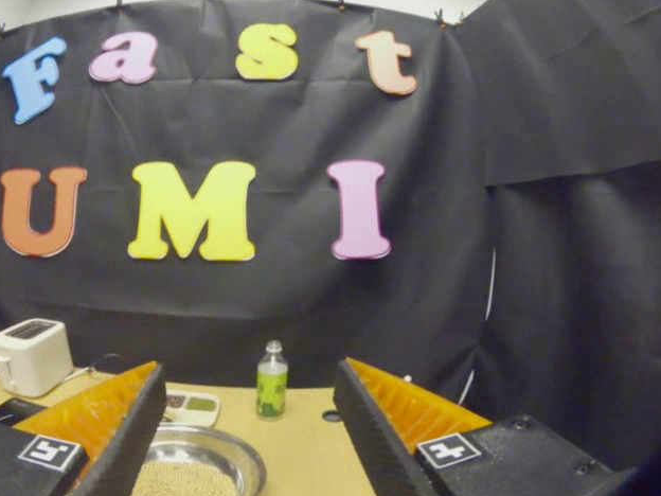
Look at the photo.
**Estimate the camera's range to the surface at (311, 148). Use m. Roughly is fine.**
0.94

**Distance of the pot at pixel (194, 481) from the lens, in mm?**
392

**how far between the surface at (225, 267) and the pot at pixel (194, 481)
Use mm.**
627

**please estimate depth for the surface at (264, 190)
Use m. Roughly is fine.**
0.92

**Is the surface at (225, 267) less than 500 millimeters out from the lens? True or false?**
false

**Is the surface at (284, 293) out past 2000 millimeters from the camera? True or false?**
false

